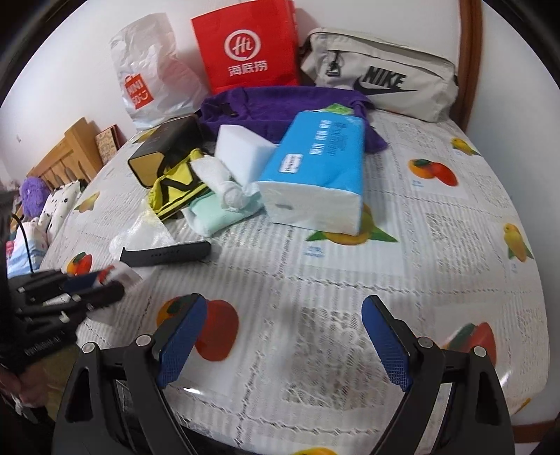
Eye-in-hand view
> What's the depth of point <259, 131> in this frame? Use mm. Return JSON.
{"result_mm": 300}
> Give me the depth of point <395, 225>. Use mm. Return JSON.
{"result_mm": 198}
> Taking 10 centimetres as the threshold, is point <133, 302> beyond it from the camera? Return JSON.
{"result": true}
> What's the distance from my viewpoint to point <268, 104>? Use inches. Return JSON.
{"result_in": 16.2}
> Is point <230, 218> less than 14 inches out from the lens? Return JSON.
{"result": true}
